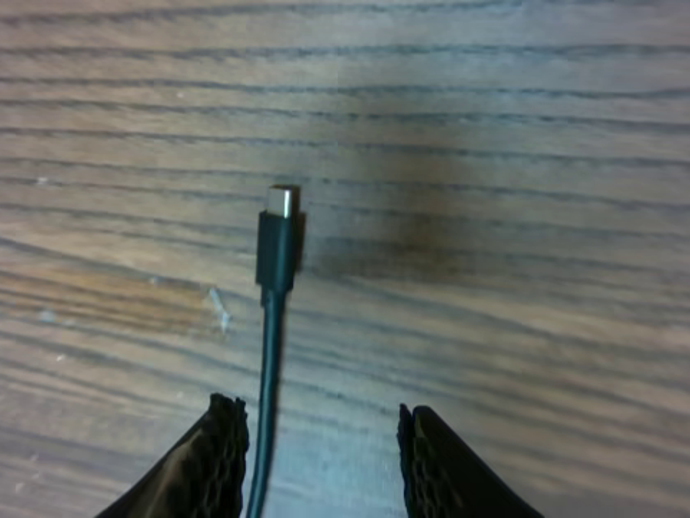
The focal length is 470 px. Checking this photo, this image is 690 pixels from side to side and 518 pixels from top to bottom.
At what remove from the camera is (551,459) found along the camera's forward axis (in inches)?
5.33

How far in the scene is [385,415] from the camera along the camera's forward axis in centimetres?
13.8

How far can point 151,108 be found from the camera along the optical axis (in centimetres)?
12.5

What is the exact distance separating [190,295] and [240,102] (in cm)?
5.7

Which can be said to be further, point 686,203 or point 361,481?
point 361,481

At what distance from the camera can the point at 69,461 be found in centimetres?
15.5

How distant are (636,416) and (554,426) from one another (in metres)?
0.022

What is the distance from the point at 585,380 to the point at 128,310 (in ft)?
0.437

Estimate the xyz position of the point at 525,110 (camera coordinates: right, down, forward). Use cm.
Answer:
(4.4, -3.7, 11.5)

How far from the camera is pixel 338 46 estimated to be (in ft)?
0.383

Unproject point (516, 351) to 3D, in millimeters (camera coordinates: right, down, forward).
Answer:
(47, 25, 129)

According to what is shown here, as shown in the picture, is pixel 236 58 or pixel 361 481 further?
pixel 361 481

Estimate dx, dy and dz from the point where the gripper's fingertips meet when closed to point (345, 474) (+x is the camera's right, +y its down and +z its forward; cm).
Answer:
(0.3, 3.2, 4.9)

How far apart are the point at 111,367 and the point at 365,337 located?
8.1 centimetres

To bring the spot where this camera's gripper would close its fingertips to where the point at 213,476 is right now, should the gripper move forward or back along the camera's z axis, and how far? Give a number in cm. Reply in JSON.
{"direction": "back", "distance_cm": 2.6}

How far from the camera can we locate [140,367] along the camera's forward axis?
14.4cm

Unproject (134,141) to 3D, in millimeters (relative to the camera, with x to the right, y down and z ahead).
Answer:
(-59, -33, 128)

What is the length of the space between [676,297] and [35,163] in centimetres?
18.0

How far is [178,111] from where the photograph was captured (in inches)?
4.90

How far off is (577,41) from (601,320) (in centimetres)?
7.0

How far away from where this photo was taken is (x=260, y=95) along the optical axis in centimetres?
12.1

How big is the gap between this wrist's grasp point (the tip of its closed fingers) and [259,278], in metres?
0.048

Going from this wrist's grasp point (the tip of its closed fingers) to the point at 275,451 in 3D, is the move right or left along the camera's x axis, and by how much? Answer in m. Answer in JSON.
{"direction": "left", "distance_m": 0.019}

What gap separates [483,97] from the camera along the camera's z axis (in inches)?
4.55
